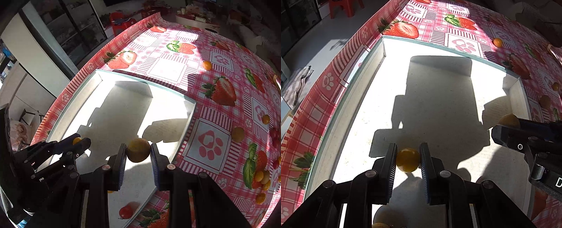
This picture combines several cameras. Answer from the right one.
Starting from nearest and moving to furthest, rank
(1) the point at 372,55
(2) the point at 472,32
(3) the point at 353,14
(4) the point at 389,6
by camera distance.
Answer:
(1) the point at 372,55
(4) the point at 389,6
(2) the point at 472,32
(3) the point at 353,14

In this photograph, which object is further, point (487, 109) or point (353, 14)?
point (353, 14)

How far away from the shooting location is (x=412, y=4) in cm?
29.4

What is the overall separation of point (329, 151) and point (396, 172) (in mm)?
65

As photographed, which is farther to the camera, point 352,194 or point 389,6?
point 389,6

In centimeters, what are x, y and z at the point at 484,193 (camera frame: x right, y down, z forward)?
(3.5, 4.3, 6.2)

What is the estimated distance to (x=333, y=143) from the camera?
108 mm

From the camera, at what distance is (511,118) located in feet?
0.39

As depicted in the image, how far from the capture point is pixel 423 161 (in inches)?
3.76

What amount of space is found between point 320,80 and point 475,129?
0.17m

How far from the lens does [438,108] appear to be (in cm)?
15.7

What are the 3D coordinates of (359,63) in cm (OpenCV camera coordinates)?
(-8.1, -6.7, 16.4)

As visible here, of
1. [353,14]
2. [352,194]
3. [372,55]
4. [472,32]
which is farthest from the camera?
[353,14]

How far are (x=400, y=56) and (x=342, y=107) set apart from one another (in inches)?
4.38

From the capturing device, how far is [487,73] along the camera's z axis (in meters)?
0.18

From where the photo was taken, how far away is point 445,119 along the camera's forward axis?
6.00 inches

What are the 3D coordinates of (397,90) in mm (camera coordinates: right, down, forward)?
(-28, -27, 162)

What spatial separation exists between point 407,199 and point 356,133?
82mm

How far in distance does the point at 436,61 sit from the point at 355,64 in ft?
0.36

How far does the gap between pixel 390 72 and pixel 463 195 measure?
0.16m

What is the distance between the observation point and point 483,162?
0.14m

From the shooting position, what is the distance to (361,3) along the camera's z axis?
1371mm

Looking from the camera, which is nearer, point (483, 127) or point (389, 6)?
point (483, 127)
